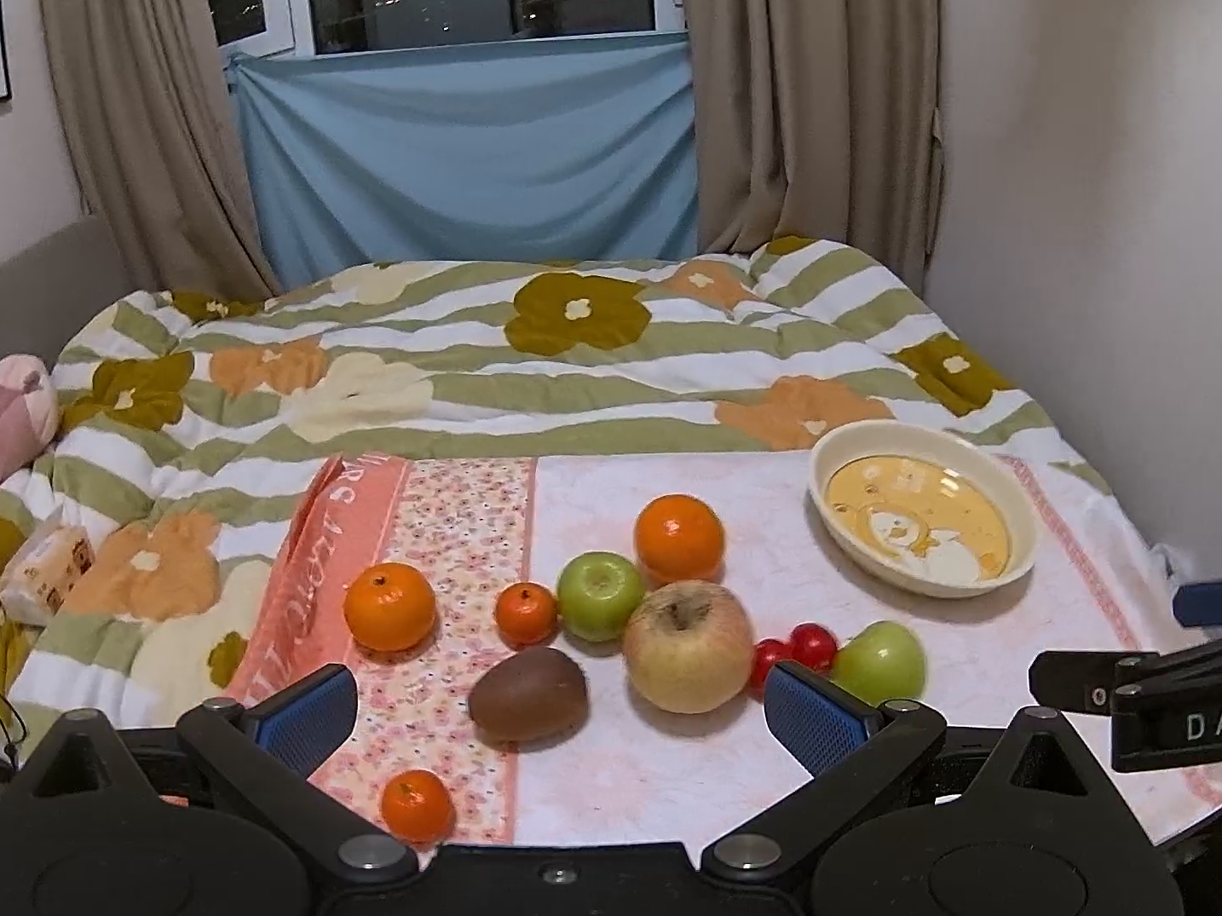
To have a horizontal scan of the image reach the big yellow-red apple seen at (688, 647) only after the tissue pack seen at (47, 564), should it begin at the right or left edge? Left
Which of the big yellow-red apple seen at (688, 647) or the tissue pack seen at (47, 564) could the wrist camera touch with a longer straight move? The tissue pack
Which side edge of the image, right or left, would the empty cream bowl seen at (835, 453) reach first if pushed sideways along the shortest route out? Right
